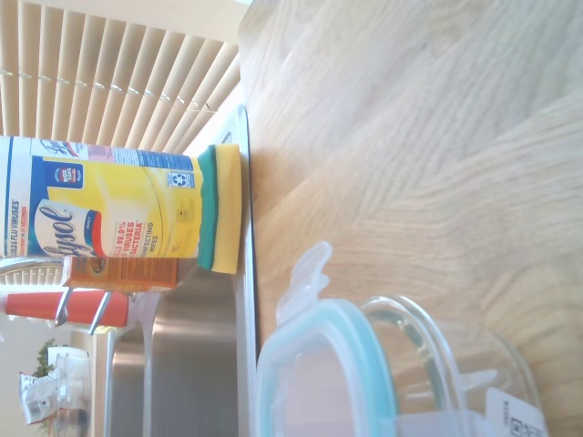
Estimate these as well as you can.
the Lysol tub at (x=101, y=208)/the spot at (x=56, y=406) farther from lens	The spot at (x=56, y=406).
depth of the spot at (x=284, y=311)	37cm.
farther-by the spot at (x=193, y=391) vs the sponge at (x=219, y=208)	14cm.
